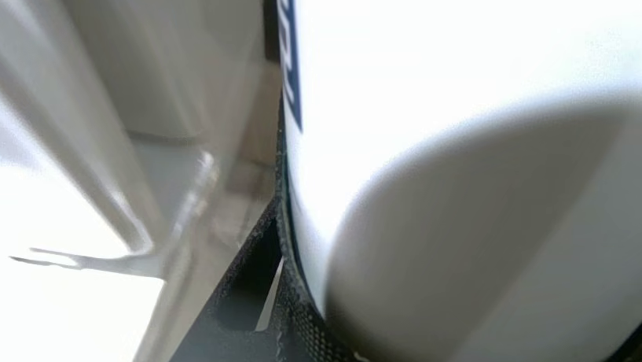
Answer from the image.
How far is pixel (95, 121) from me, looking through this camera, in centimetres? The depth of pixel (95, 121) is 22.2 centimetres.
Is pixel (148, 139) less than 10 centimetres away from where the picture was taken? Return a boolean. False
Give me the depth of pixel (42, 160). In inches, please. The distance from the camera to pixel (42, 160) is 8.4 inches.
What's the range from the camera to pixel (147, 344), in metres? The range from the camera to pixel (147, 344) is 0.303 metres.
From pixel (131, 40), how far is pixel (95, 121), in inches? distance from pixel (131, 40) to pixel (95, 121) is roughly 1.6 inches
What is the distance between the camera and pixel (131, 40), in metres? From the lens, pixel (131, 40) is about 0.236 metres away.
